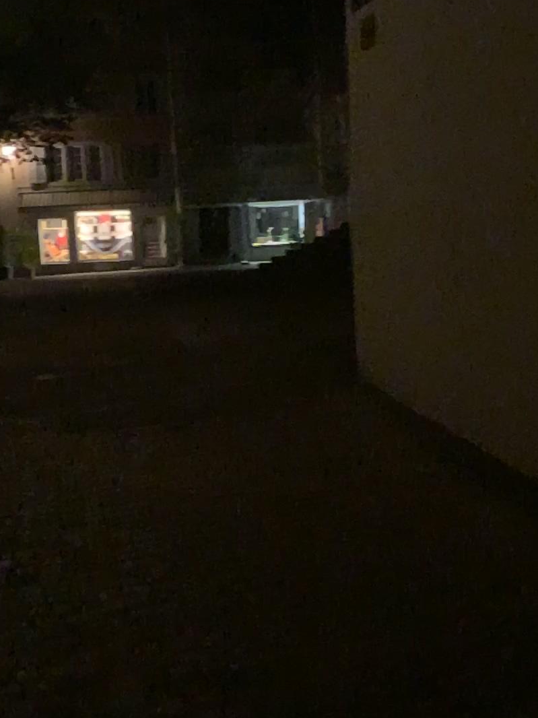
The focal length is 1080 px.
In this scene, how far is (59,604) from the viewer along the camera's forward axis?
3.71 m

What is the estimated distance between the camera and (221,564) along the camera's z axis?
13.3ft

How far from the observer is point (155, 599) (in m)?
3.74

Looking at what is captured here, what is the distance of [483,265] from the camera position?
15.5 ft

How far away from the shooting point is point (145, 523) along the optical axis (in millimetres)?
4551

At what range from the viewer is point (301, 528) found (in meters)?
4.39

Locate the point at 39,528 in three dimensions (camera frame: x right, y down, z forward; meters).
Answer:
(-0.97, 0.72, 4.52)

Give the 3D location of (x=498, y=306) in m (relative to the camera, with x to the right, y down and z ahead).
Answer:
(0.97, -0.22, 4.59)

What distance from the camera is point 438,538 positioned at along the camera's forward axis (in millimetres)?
4183

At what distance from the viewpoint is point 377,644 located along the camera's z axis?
3.29 meters

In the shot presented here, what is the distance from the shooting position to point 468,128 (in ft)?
15.7
